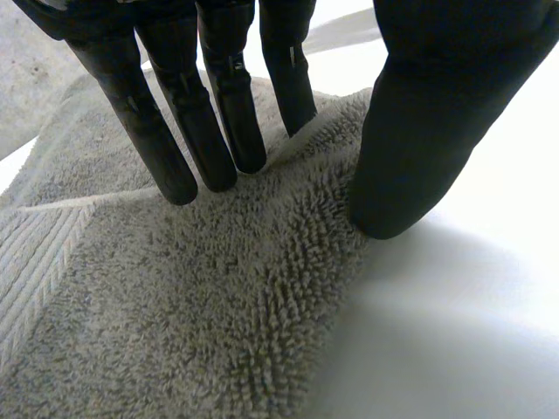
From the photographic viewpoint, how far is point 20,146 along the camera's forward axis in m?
0.536
